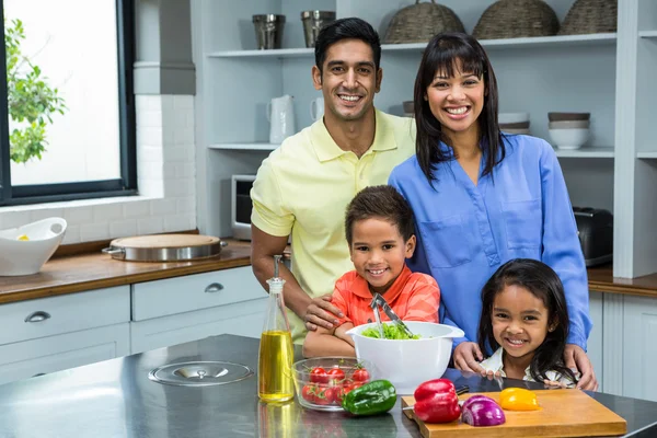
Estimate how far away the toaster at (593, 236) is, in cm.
380.5
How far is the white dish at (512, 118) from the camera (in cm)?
405.5
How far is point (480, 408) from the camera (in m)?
1.704
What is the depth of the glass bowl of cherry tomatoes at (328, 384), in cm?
187.4
